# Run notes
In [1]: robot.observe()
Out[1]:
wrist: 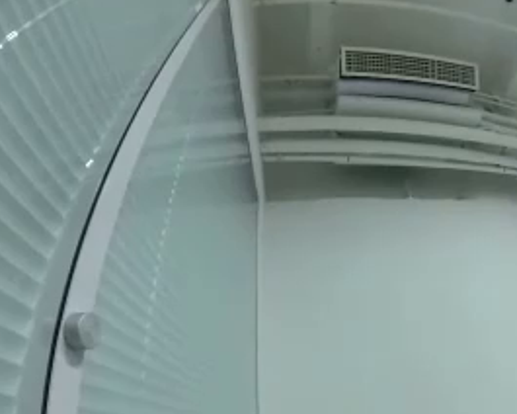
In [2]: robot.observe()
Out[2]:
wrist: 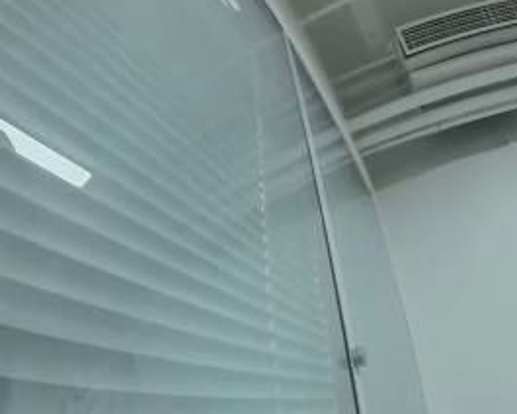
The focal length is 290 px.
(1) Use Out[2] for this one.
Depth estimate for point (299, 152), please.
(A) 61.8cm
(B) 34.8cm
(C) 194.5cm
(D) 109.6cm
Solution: (A) 61.8cm
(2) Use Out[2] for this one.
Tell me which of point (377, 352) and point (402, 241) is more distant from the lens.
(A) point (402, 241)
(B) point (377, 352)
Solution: (A) point (402, 241)
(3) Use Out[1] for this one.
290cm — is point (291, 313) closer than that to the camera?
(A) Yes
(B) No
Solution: (A) Yes
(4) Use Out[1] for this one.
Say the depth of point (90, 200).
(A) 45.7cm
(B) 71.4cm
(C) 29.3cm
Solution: (C) 29.3cm
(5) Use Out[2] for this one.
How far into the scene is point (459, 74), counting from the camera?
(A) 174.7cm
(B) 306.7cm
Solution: (A) 174.7cm
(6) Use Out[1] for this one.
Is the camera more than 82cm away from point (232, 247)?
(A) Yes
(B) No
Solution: (A) Yes
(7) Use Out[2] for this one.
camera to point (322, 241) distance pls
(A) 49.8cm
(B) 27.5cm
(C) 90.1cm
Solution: (A) 49.8cm
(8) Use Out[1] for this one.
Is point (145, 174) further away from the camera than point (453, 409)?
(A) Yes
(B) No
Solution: (B) No
